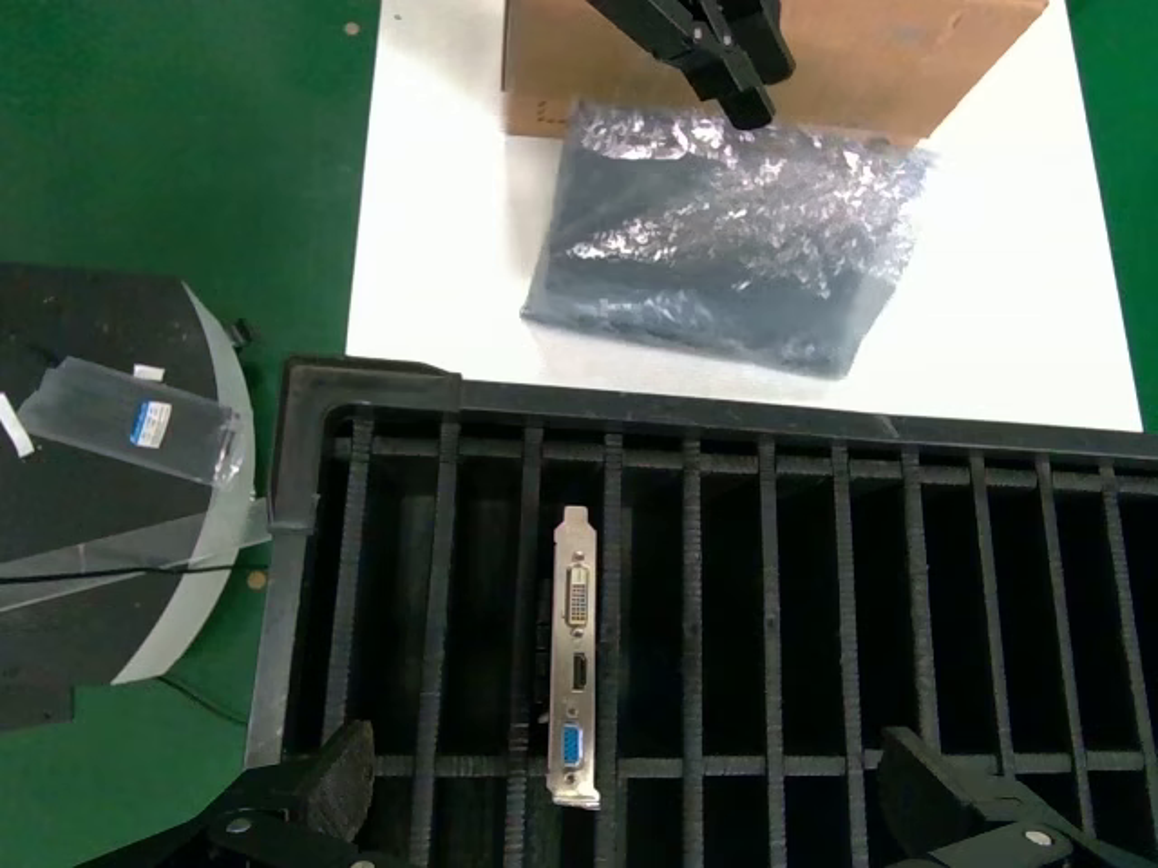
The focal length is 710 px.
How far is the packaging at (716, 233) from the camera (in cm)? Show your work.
Real size ≈ 24.2 cm
Opposite edges: (554, 203), (903, 269)
Size in pixels = √((903 - 554)² + (269 - 203)²) = 355 px
Distance from the camera = focal length × real size / size in pixels = 710 × 24.2 / 355 = 48.4 cm
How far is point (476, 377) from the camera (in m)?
0.47
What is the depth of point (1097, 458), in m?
0.37
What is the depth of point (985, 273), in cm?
55.0
